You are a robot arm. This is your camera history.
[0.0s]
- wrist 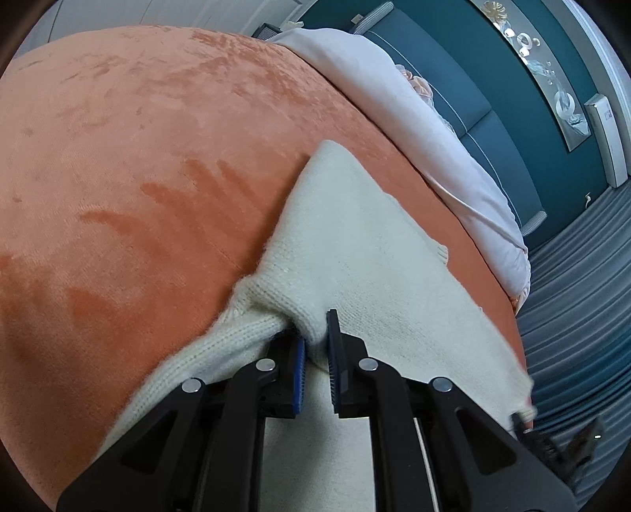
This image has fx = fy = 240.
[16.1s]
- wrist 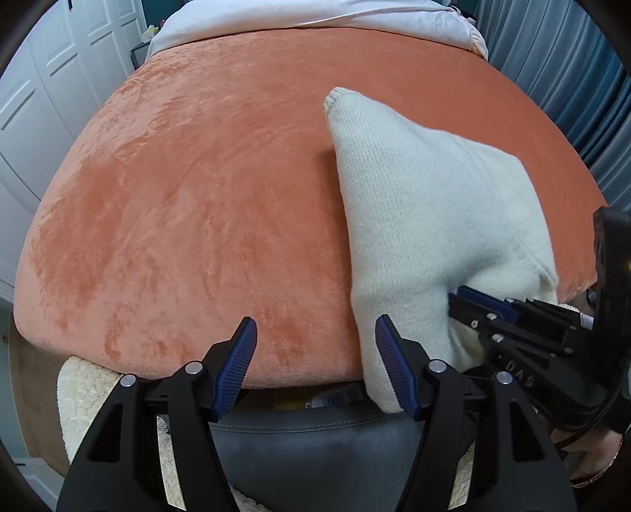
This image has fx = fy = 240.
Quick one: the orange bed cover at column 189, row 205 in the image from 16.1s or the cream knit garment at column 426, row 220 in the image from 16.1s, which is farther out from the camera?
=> The orange bed cover.
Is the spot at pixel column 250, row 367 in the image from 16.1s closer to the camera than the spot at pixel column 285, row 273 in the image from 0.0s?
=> No.
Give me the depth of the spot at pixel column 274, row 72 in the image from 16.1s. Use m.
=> 0.389m.
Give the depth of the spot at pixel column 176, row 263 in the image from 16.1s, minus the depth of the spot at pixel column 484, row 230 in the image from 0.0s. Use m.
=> -0.572m.
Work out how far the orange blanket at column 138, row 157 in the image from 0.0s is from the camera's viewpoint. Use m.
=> 0.090m.
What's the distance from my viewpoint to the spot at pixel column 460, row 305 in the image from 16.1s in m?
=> 0.155m.
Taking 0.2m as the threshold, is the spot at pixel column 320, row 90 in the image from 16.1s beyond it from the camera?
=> Yes.
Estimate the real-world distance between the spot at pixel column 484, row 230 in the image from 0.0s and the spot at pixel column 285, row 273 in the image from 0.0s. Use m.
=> 0.960m.
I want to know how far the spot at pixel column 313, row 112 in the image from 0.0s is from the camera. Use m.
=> 0.300m.
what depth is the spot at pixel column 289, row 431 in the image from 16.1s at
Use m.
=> 0.184m.
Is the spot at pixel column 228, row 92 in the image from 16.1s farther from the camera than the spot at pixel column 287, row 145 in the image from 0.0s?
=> Yes.
